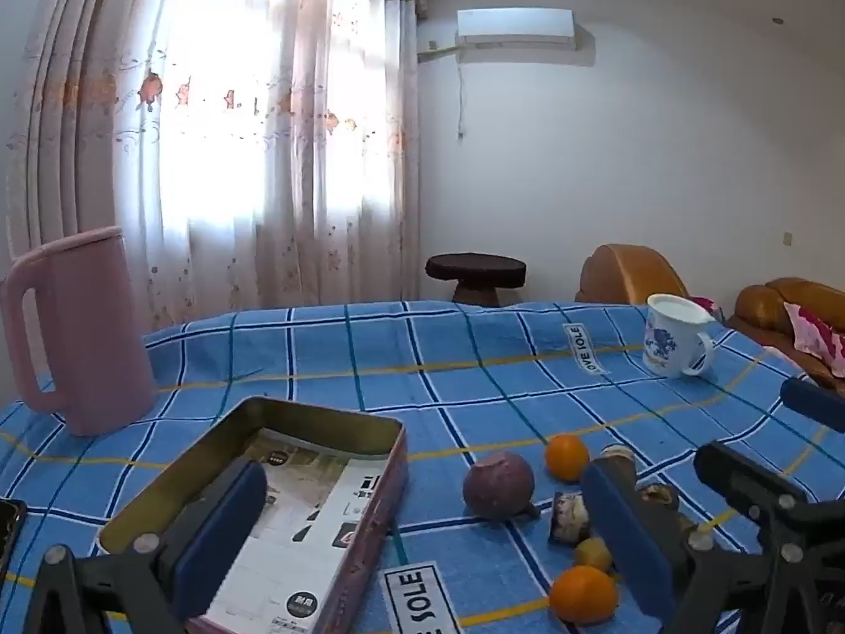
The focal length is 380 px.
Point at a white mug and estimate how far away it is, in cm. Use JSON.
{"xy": [676, 338], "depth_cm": 42.5}
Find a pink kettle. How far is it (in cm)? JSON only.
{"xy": [103, 335], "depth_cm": 29.4}
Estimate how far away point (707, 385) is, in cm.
41.8
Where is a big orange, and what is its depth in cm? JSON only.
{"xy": [583, 593], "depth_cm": 15.7}
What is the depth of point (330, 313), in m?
0.48
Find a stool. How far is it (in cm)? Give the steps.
Pixel: (480, 274)
Endpoints: (426, 273), (522, 285)
Apparent span = √((522 - 426)² + (285 - 273)²) = 97 px
True span ≈ 57.3 cm
Distance from the camera = focal length · true span / apparent span = 380 · 57.3 / 97 = 224.5 cm
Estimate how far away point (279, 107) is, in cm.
114.0
